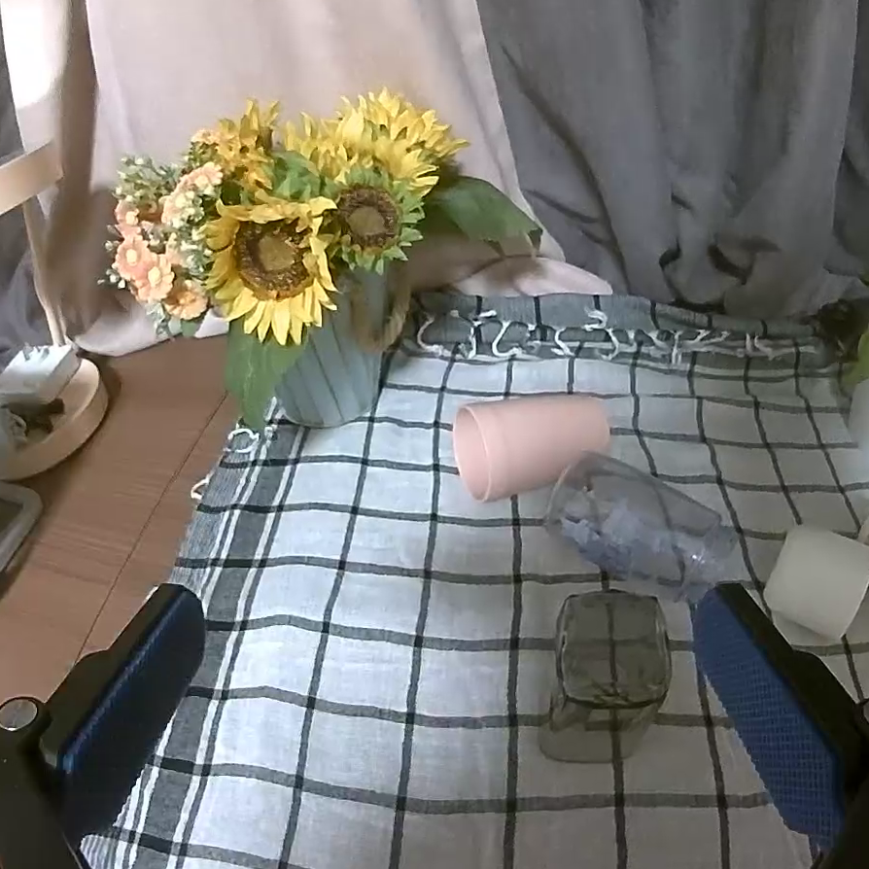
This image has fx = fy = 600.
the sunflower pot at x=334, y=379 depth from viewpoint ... 49.1 cm
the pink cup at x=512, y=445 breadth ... 6.8 cm
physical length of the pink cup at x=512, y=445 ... 12.0 cm
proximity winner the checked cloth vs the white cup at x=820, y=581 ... The checked cloth
